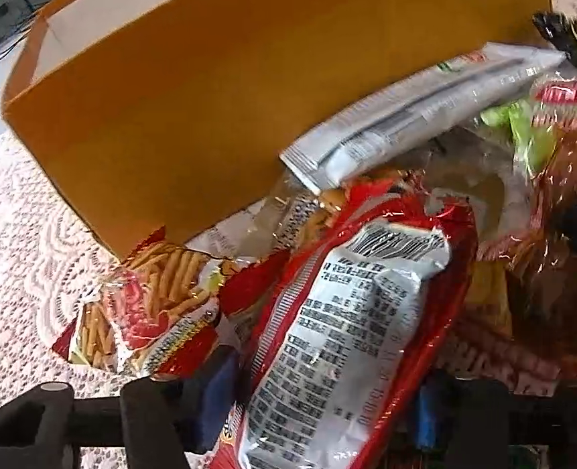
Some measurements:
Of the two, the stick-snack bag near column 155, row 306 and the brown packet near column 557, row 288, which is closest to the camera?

The brown packet.

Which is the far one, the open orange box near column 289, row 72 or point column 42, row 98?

The open orange box near column 289, row 72.

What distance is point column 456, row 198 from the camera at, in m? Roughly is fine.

0.21 m.

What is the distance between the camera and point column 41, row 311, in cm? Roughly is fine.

27 cm.

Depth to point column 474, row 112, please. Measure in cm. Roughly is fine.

20 cm.

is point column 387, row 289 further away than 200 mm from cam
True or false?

False.

